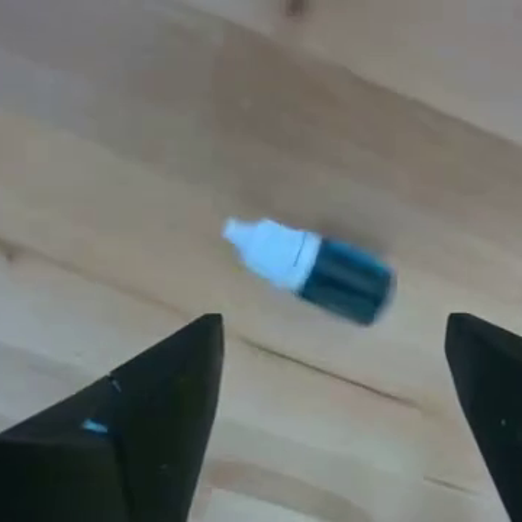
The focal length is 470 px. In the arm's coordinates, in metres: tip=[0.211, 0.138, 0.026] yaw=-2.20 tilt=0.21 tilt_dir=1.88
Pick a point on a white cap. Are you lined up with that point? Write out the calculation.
White cap: pixel (273, 253)
Going straight down, the gripper lands at: (353, 276)
Error right in the image ≈ -0.024 m
Error up in the image ≈ 0.004 m
Image right, in the arm's axes = (cos(yaw), sin(yaw)) = (cos(-2.20), sin(-2.20)) = (-0.589, -0.808)
Image up, in the arm's axes = (-sin(yaw), cos(yaw)) = (0.808, -0.589)
Move = error right × image right + error up × image up = -0.024 × (-0.589, -0.808) + 0.004 × (0.808, -0.589) = (0.017, 0.017) m
Target = tip + move = (0.211, 0.138) + (0.017, 0.017) = (0.228, 0.155) m
Length of the move = √(0.017² + 0.017²) = 0.024 m
Lined up (within 0.02 m)? 0.024 ≥ 0.02, so no
